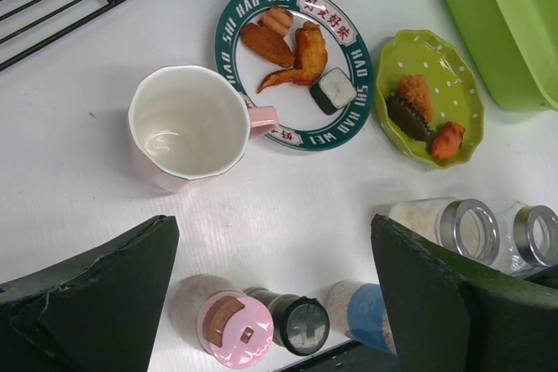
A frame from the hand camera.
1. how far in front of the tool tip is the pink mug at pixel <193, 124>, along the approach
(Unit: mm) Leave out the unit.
159
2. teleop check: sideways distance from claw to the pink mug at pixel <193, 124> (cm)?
7.2 to the left
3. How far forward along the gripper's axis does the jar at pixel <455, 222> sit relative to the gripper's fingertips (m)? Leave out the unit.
0.110
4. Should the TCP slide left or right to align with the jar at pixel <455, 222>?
right
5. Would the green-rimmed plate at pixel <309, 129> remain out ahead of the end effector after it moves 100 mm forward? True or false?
true
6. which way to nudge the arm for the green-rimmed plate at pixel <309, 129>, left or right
right
